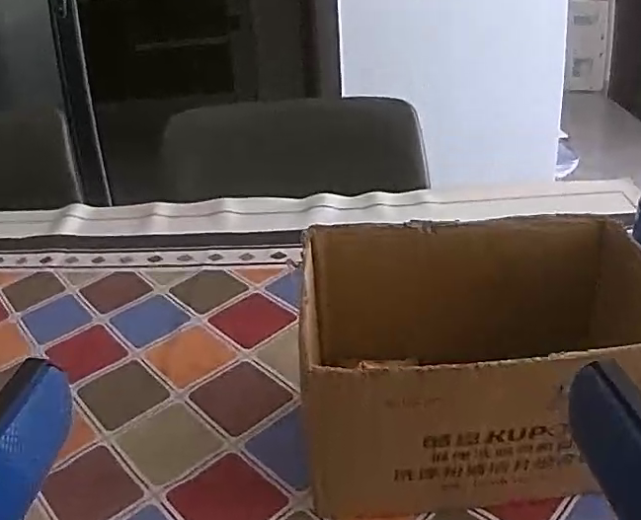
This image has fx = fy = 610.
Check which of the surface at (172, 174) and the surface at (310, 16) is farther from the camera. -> The surface at (310, 16).
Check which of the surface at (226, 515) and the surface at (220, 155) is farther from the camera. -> The surface at (220, 155).
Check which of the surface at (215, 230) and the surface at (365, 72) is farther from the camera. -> The surface at (365, 72).
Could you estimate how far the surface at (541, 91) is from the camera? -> 58.8 inches.
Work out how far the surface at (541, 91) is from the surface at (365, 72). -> 18.8 inches.
